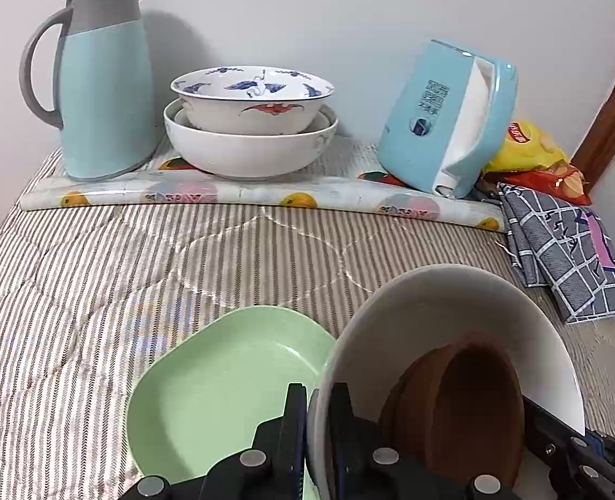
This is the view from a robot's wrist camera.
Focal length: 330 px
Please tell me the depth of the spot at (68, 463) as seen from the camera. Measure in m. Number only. 0.145
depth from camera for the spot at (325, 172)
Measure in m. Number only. 0.410
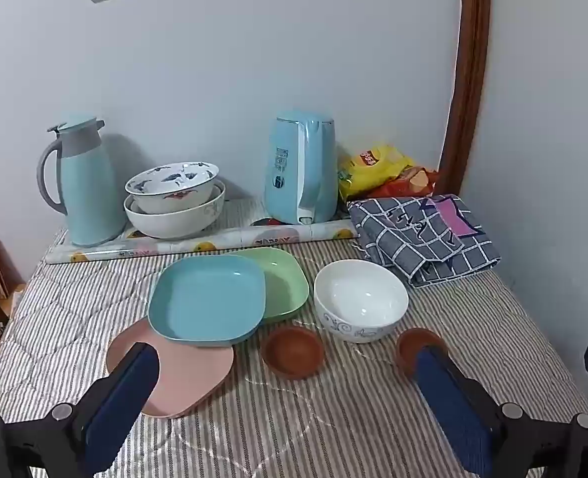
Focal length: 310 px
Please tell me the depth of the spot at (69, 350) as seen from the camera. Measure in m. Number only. 0.321
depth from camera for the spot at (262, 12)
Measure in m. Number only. 0.489
